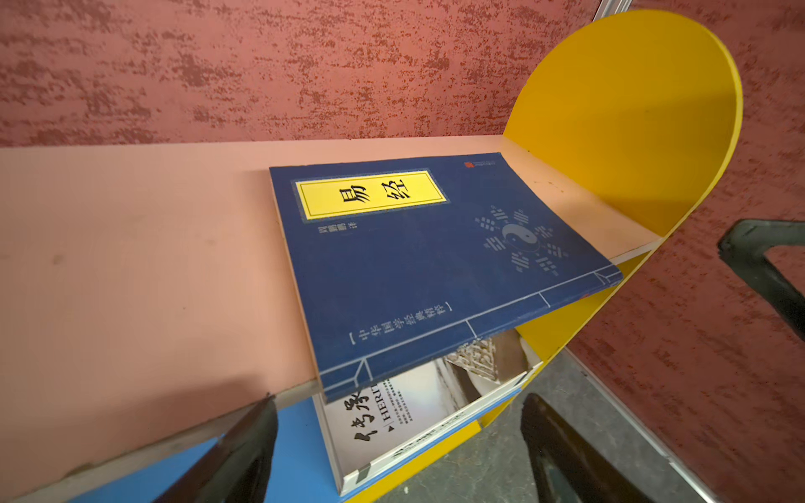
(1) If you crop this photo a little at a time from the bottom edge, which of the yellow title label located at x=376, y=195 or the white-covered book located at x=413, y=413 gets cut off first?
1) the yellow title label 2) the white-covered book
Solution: 2
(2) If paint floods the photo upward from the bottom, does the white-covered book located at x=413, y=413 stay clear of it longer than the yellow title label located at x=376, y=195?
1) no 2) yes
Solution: 1
